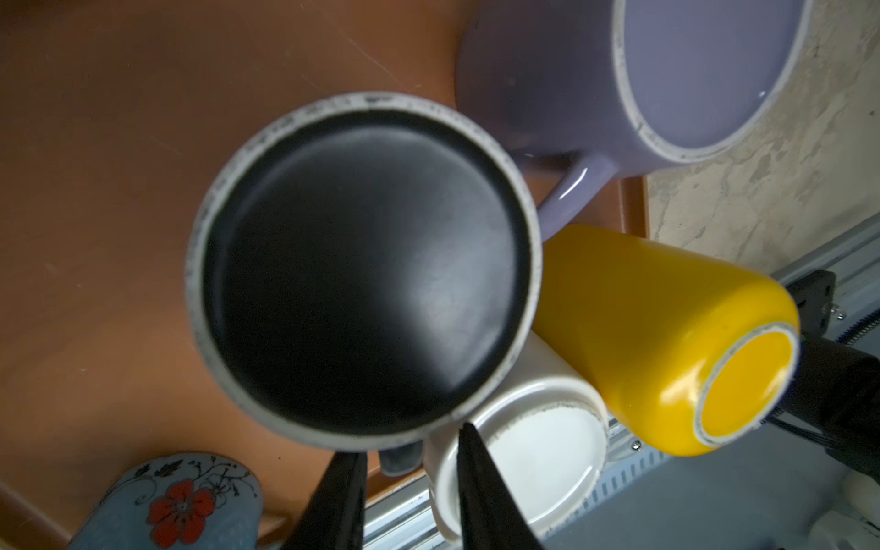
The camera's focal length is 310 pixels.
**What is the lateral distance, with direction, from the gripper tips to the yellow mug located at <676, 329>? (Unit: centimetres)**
right: 9.4

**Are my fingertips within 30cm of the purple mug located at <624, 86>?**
yes

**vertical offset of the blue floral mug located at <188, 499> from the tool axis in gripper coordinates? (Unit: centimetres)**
down: 7.3

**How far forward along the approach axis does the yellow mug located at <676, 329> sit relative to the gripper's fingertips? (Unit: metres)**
0.028

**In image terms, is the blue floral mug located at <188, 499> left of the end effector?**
yes

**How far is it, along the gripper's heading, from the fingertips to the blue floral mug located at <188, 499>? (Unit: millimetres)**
25

